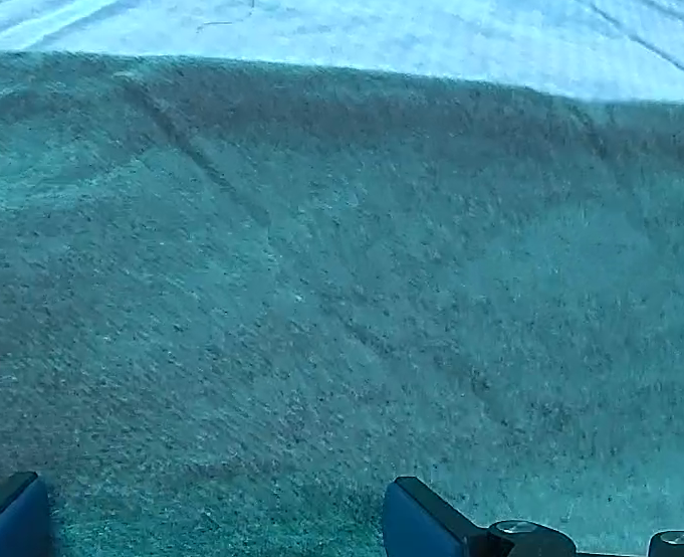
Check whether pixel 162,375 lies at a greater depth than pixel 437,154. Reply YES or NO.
NO
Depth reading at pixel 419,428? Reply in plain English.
The distance between the lens and pixel 419,428 is 17.3 centimeters.
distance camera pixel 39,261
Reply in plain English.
The depth of pixel 39,261 is 17.6 centimeters.
